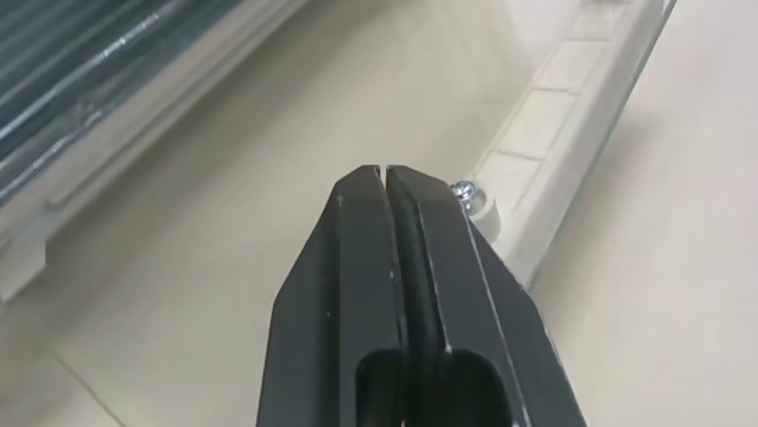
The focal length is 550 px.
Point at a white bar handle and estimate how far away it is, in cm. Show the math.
Position in the image: (583, 81)
Edge pixels: (525, 90), (608, 134)
Span in the image = √((608 − 525)² + (134 − 90)²) = 94 px
Real span ≈ 2.6 cm
Distance = focal length × real span / span in the image = 550 × 2.6 / 94 = 15.2 cm
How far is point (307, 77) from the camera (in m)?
0.24
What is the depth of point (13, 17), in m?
0.25
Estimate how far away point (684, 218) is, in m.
0.16
